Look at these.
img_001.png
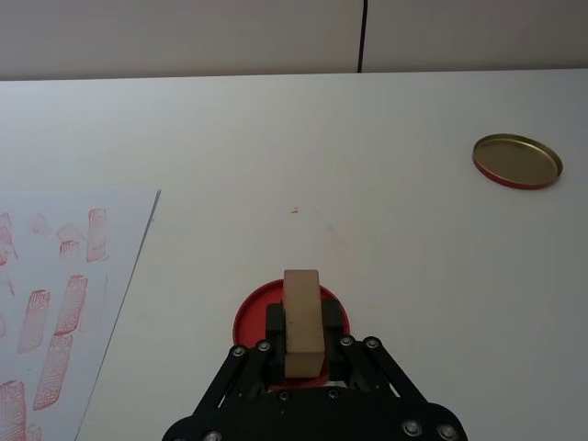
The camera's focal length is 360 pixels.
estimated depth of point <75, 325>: 21.5 cm.
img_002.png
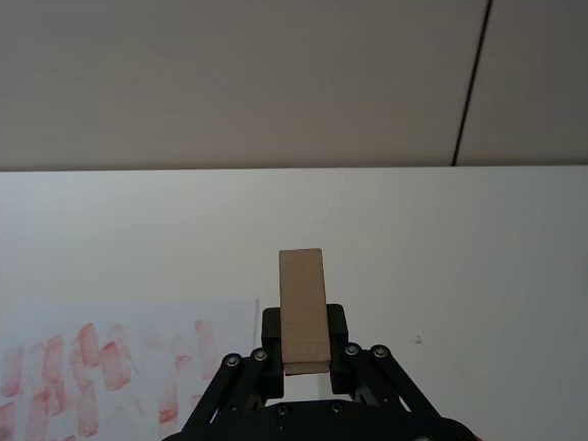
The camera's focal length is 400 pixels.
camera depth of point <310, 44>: 35.5 cm.
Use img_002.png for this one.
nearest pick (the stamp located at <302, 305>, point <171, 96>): The stamp located at <302, 305>.
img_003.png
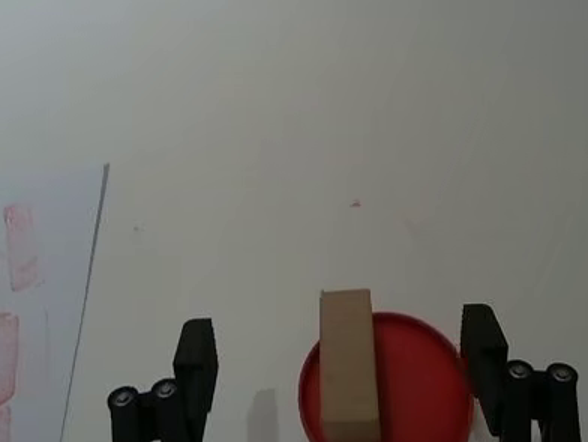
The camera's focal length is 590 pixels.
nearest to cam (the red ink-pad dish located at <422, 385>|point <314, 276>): The red ink-pad dish located at <422, 385>.
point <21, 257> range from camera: 28.2 cm.
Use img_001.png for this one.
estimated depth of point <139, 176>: 29.8 cm.
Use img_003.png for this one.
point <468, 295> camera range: 24.5 cm.
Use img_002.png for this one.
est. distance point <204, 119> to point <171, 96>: 3.9 cm.
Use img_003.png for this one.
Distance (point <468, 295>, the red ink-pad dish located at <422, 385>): 4.7 cm.
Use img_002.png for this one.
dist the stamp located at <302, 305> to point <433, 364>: 17.0 cm.
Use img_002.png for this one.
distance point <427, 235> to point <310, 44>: 20.1 cm.
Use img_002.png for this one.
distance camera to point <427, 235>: 36.0 cm.
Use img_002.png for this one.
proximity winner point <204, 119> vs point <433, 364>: Point <433, 364>.
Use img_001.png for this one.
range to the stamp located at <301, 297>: 16.9 cm.
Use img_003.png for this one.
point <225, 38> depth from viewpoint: 35.0 cm.
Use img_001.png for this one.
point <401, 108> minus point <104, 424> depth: 16.7 cm.
